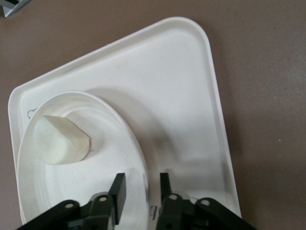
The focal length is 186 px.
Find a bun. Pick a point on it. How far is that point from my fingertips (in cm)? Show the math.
Where the fingertips would meet: at (142, 183), depth: about 16.4 cm
Bun: at (62, 140), depth: about 18.4 cm
Ahead = object depth - fingertip depth = 18.4 - 16.4 = 2.0 cm
Right of the fingertips: about -8.1 cm
Down from the fingertips: about -3.5 cm
Straight-line distance = sqrt(ahead^2 + right^2 + down^2) = sqrt(2.0^2 + (-8.1)^2 + (-3.5)^2) = 9.0 cm
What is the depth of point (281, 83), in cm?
13.4
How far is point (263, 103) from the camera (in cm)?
14.0
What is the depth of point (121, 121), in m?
0.184
